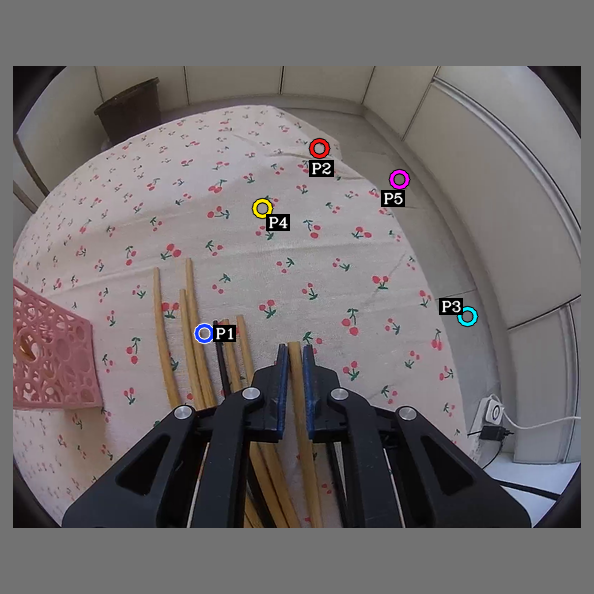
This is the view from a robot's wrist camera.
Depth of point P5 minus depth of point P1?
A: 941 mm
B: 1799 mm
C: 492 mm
C
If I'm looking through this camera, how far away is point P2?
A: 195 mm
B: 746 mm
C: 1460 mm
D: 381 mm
A
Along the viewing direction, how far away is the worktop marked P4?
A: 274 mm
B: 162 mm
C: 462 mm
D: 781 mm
B
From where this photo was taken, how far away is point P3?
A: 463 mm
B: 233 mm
A
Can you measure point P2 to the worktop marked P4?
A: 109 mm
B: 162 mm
A
